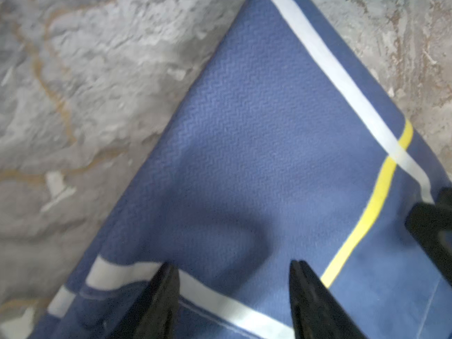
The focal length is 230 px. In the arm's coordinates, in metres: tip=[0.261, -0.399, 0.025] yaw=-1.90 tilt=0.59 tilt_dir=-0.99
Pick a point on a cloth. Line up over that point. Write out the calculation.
Cloth: pixel (289, 168)
Going straight down, the gripper lands at: (230, 261)
Gap right in the picture: about 0.028 m
Gap up in the picture: about 0.036 m
Picture right, in the arm's axes = (cos(yaw), sin(yaw)) = (cos(-1.90), sin(-1.90)) = (-0.323, -0.946)
Picture up, in the arm's axes = (-sin(yaw), cos(yaw)) = (0.946, -0.323)
Move = gap right * picture right + gap up * picture up = 0.028 * (-0.323, -0.946) + 0.036 * (0.946, -0.323) = (0.025, -0.038) m
Goal = tip + move = (0.261, -0.399) + (0.025, -0.038) = (0.286, -0.437) m
Length of the move = sqrt(0.025^2 + (-0.038)^2) = 0.045 m
Lined up to begin with (within 0.02 m)? 0.045 >= 0.02, so no
